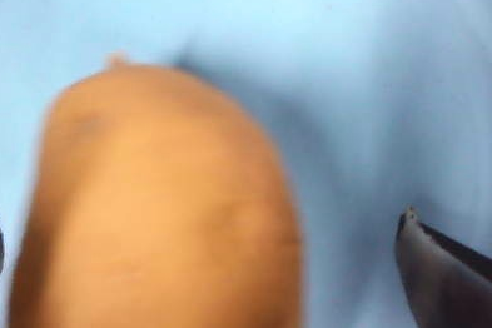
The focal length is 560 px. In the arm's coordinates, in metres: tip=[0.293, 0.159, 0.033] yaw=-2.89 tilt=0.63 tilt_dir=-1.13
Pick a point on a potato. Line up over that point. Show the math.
Potato: at (160, 235)
Spot straight below the gripper: (200, 229)
Error right in the image ≈ -0.003 m
Error up in the image ≈ -0.002 m
Image right, in the arm's axes = (cos(yaw), sin(yaw)) = (cos(-2.89), sin(-2.89)) = (-0.969, -0.249)
Image up, in the arm's axes = (-sin(yaw), cos(yaw)) = (0.249, -0.969)
Move = error right * image right + error up * image up = -0.003 * (-0.969, -0.249) + (-0.002) * (0.249, -0.969) = (0.002, 0.003) m
Target = tip + move = (0.293, 0.159) + (0.002, 0.003) = (0.295, 0.162) m
Distance to move = sqrt(0.002^2 + 0.003^2) = 0.004 m
Already lined up (within 0.02 m)? 0.004 < 0.02, so yes
